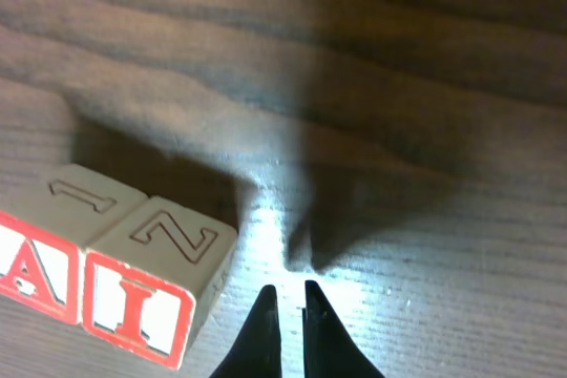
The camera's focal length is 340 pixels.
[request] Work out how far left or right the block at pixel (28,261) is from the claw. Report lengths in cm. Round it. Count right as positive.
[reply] -6
